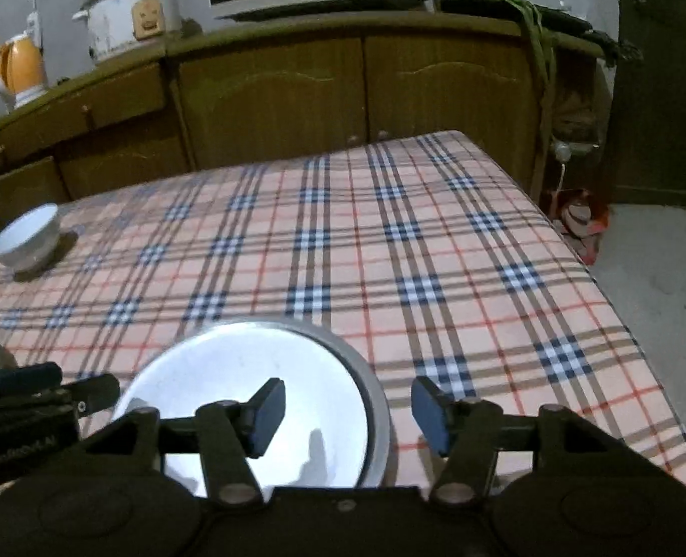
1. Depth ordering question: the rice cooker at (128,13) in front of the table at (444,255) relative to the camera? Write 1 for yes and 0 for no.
0
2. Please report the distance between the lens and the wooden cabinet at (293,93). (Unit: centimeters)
65
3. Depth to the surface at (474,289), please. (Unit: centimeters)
33
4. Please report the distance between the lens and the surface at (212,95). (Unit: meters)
0.65
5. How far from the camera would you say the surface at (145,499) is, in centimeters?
5
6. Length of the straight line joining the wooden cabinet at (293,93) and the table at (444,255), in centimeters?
48
